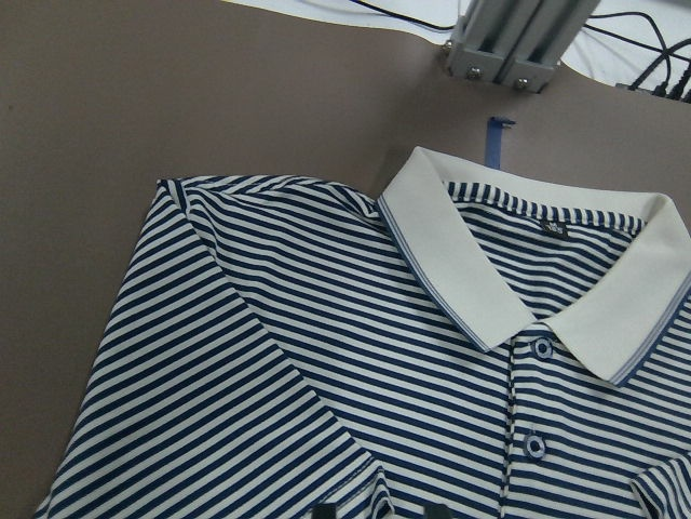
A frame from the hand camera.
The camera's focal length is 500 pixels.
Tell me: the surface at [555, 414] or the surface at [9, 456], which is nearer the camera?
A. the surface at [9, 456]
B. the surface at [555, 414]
A. the surface at [9, 456]
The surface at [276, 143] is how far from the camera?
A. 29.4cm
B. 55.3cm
A. 29.4cm
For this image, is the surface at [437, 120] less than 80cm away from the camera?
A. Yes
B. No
A. Yes
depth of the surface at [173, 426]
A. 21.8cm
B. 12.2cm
A. 21.8cm
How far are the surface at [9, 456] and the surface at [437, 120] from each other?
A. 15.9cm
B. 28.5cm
B. 28.5cm
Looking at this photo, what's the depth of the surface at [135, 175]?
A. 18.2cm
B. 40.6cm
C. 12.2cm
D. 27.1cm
D. 27.1cm
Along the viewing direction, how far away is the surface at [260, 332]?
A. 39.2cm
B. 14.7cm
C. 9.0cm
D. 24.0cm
D. 24.0cm
